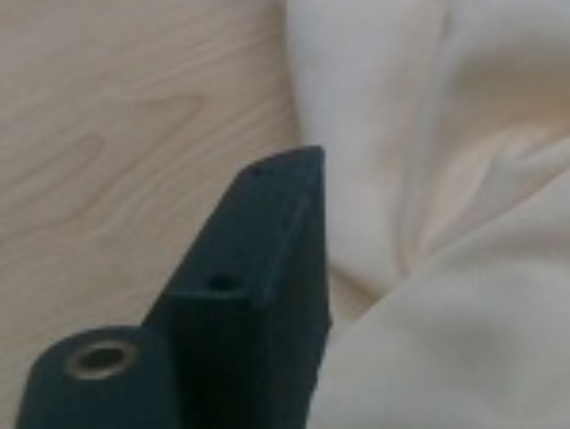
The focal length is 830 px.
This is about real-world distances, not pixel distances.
distance from the point at (384, 373) to the point at (250, 262) is roughly 9.2 centimetres
From the lens, the point at (384, 373) is about 16.4 centimetres away.
In camera coordinates, the point at (5, 216) has a depth of 19.5 centimetres.
The point at (170, 55) is more remote from the camera than the point at (250, 262) by 13.6 centimetres.
The point at (82, 208) and the point at (472, 250) differ in depth, and the closer of them is the point at (472, 250).
The distance from the camera to the point at (216, 13) is 22.1 centimetres.
The distance from the point at (170, 55) to the point at (216, 13) is 1.8 centimetres.
